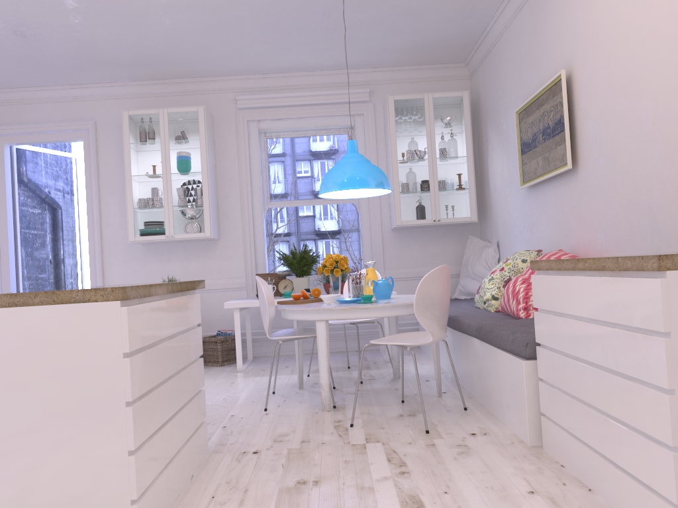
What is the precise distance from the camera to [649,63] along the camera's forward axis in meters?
2.83

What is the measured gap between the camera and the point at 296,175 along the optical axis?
20.8 ft

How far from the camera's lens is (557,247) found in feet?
13.5

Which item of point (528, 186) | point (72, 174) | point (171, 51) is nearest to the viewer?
point (528, 186)

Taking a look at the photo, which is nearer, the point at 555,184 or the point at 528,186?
the point at 555,184

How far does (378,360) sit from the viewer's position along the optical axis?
17.5 ft

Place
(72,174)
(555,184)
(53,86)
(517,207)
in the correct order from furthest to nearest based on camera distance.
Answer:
1. (72,174)
2. (53,86)
3. (517,207)
4. (555,184)

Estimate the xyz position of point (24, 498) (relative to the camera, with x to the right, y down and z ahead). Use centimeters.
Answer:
(-100, 77, 186)

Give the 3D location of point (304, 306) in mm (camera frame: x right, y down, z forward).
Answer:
(-217, 335, 3739)

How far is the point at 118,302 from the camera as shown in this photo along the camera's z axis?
1.88 meters

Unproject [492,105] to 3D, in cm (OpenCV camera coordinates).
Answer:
(143, -138, 547)

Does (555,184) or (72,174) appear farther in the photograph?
(72,174)

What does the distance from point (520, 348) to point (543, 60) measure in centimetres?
240

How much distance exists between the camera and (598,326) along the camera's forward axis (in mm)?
1995

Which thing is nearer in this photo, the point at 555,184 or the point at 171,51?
the point at 555,184

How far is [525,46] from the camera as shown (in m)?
4.52

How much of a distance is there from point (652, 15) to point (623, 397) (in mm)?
1931

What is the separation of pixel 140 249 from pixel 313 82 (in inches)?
99.2

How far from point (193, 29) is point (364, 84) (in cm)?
197

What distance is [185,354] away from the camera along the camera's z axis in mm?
2562

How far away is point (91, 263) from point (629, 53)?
5301 mm

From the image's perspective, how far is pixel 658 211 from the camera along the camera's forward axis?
283cm

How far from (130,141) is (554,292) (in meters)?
4.65
